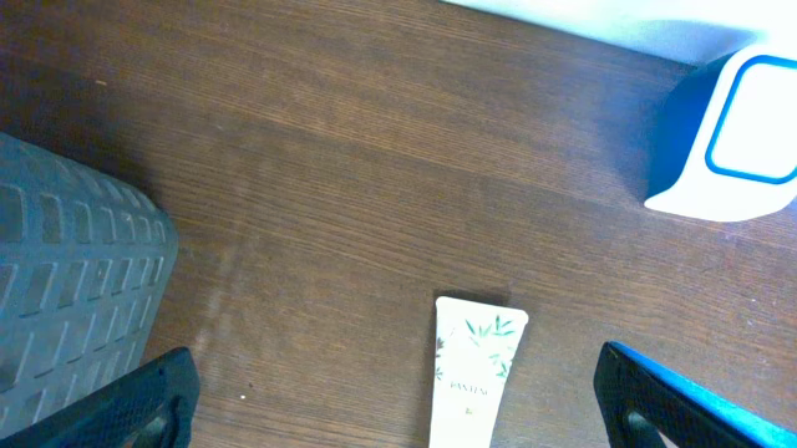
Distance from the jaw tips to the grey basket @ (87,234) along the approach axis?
4.7 inches
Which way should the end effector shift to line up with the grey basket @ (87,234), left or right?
Left
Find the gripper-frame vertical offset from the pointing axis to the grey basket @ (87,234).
1.1 inches down
